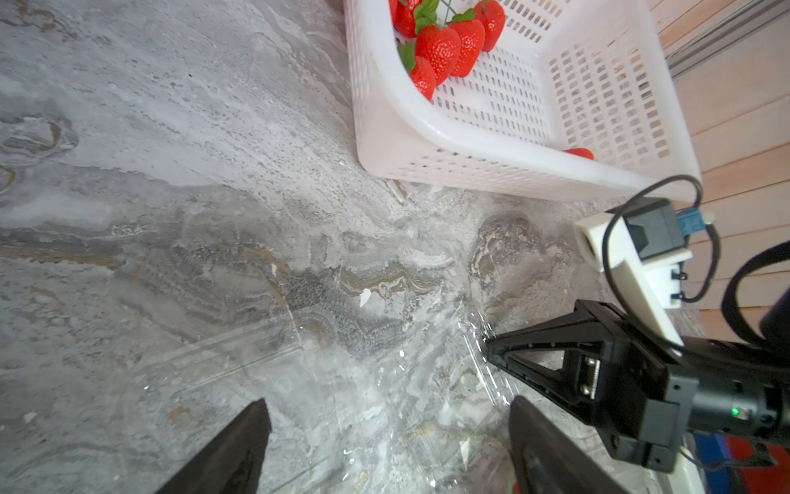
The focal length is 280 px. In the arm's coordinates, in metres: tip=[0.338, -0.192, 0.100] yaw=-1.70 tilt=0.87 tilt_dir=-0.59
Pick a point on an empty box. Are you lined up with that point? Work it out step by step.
Empty box: pixel (342, 385)
Going straight down, the gripper lands at: (322, 379)
Offset right in the picture ~ 0.013 m
Offset up in the picture ~ -0.004 m
Picture right, in the arm's axes = (cos(yaw), sin(yaw)) = (cos(-1.70), sin(-1.70)) = (-0.129, -0.992)
Picture up, in the arm's axes = (-sin(yaw), cos(yaw)) = (0.992, -0.129)
Move = offset right * picture right + offset up * picture up = 0.013 * (-0.129, -0.992) + (-0.004) * (0.992, -0.129) = (-0.006, -0.012) m
Target = tip + move = (0.338, -0.192) + (-0.006, -0.012) = (0.332, -0.204) m
Distance to move = sqrt((-0.006)**2 + (-0.012)**2) = 0.013 m
Lined up (within 0.02 m)? 0.013 < 0.02, so yes
